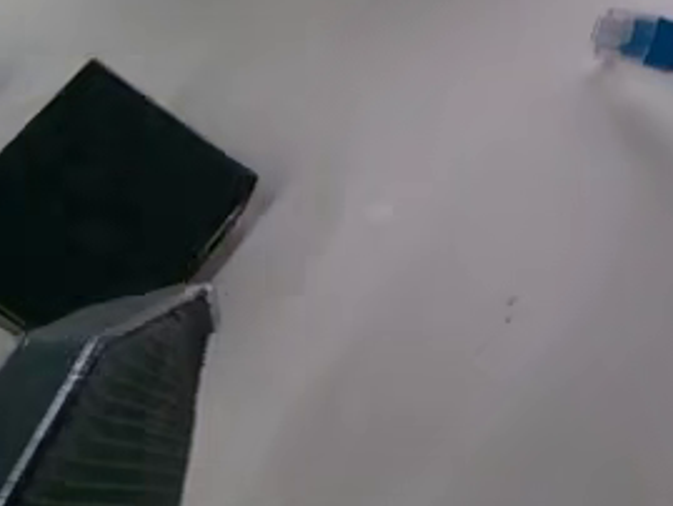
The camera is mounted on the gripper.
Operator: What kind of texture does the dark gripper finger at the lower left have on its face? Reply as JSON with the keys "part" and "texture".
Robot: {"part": "gripper finger", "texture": "ridged"}
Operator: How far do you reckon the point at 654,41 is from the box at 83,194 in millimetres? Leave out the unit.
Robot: 133
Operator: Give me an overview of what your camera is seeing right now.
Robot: I'm looking at a plain, pale grey surface that is mostly empty. On the left is a dark, square-cornered, box-like object, with a dark ridged gripper finger in front of it at the lower left. A small blue object with a clear end is partly in view at the top right corner.
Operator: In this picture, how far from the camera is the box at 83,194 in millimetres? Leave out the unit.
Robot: 234
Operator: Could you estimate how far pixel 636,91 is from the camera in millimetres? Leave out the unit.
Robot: 216
